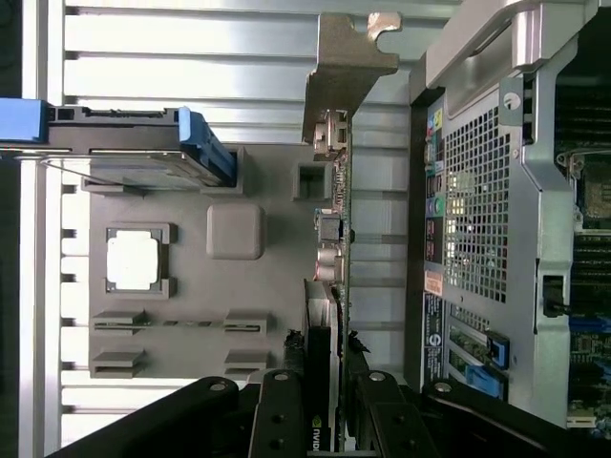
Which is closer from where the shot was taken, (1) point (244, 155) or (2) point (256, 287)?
(1) point (244, 155)

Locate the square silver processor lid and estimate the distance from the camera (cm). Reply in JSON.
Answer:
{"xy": [131, 260], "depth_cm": 31.3}

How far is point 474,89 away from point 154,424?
11.39 inches

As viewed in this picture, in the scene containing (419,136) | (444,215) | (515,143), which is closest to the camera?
(515,143)

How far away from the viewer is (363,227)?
342mm

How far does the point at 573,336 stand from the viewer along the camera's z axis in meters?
0.33

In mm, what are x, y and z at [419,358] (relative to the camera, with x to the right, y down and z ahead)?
(101, 110, 329)

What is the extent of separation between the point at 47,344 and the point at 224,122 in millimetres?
256

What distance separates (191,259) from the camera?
33.0 centimetres

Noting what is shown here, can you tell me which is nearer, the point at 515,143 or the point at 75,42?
the point at 515,143

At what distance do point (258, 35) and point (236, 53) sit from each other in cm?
2.6

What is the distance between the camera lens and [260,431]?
0.257ft

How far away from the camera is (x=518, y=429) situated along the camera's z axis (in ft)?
0.27

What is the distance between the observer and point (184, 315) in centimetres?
33.1

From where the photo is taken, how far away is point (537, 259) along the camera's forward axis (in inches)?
6.87

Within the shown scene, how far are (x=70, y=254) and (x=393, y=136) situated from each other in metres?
0.31

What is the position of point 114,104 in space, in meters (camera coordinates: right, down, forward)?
(-0.172, -0.117, 0.337)

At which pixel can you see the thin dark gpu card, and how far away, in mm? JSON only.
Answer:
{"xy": [336, 229], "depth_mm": 142}

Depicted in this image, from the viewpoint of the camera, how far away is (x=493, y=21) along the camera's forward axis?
19.1 centimetres
